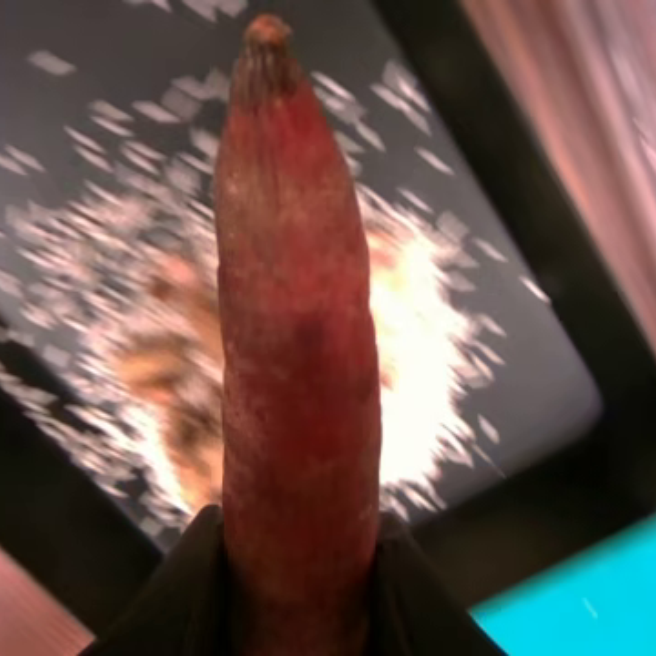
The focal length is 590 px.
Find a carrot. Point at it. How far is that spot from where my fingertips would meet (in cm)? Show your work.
Where the fingertips would meet: at (294, 540), depth: about 9.5 cm
Carrot: at (303, 418), depth: about 6.9 cm
Ahead = object depth - fingertip depth = 6.9 - 9.5 = -2.6 cm
Right of the fingertips: about 0.1 cm
Down from the fingertips: about -2.4 cm
Distance = sqrt(ahead^2 + right^2 + down^2) = sqrt((-2.6)^2 + 0.1^2 + (-2.4)^2) = 3.5 cm
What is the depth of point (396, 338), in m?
0.189
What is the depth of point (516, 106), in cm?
16.9
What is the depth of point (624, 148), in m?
0.172
